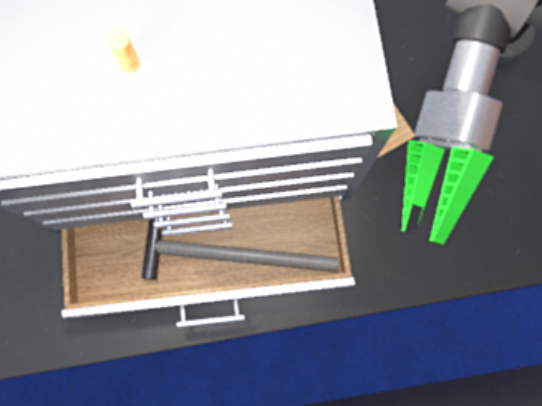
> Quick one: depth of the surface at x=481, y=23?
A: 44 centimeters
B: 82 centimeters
B
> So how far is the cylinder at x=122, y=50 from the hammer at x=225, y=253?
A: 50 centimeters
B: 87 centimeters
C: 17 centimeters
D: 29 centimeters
A
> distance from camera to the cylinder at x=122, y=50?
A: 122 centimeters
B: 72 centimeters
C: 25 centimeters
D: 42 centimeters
B
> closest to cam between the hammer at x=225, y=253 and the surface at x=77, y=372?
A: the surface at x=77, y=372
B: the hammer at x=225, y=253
B
